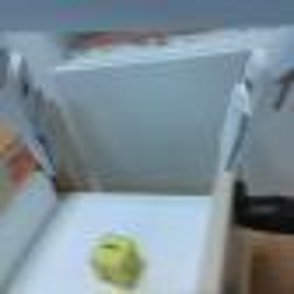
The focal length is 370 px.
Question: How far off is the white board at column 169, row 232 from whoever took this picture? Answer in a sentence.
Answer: The depth is 392 mm.

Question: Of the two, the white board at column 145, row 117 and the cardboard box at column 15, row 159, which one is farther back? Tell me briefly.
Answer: Farther: the white board

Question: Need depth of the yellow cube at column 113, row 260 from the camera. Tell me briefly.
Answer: Around 328 mm.

